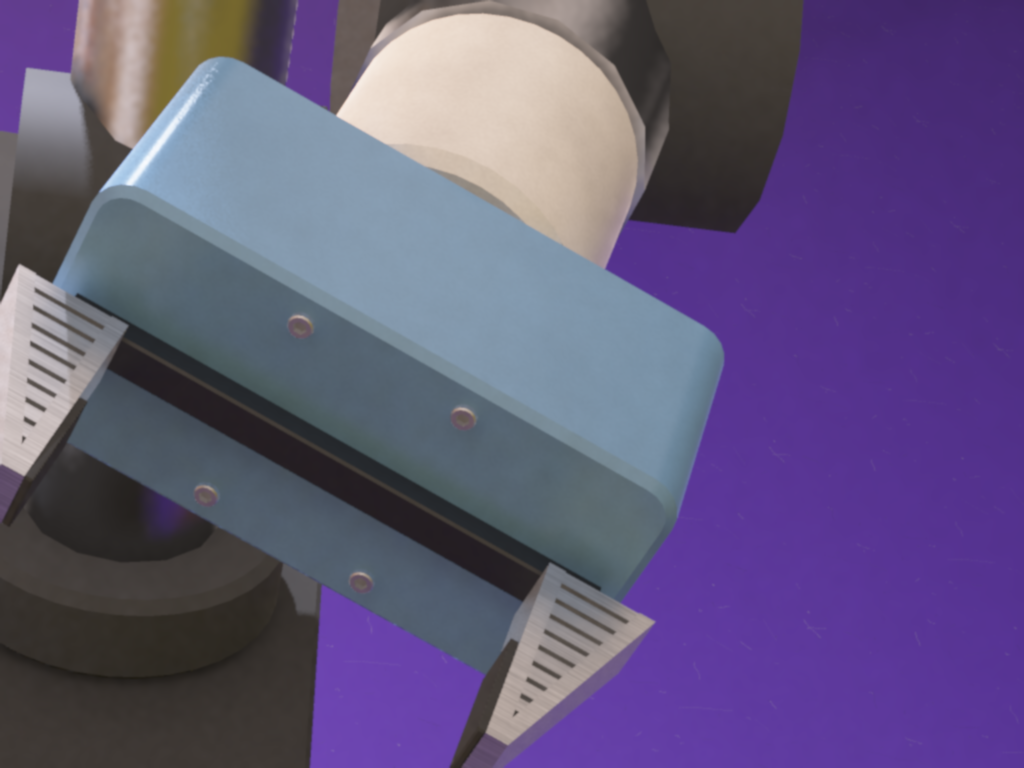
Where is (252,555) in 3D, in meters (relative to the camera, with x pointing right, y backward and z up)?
(-0.093, -0.943, -0.062)

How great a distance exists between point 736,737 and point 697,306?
73.8 cm

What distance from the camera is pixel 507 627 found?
0.50 metres

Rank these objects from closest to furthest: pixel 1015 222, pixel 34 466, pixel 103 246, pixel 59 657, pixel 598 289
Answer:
pixel 34 466 < pixel 103 246 < pixel 598 289 < pixel 59 657 < pixel 1015 222

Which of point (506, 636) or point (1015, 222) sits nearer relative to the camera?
point (506, 636)

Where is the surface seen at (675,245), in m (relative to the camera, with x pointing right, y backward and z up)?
(0.184, -2.950, 0.156)

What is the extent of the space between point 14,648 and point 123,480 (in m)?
0.07

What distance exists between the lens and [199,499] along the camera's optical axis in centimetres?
50.1

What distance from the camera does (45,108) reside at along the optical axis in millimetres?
853

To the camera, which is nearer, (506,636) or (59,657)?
(506,636)

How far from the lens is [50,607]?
906 mm

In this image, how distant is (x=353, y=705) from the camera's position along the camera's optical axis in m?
2.15

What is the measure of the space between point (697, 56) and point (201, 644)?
1.251ft

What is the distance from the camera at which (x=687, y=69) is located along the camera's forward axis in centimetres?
62.2

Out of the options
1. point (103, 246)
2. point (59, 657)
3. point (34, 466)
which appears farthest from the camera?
point (59, 657)

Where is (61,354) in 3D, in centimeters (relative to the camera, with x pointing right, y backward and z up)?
(-8.0, -46.5, 0.5)

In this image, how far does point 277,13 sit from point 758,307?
6.692 feet

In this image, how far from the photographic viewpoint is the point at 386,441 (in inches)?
19.15

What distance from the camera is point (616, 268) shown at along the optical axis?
2877mm

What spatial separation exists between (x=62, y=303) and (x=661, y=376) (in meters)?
0.12

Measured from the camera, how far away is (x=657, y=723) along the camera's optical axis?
2203 mm

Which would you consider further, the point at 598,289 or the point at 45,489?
the point at 45,489
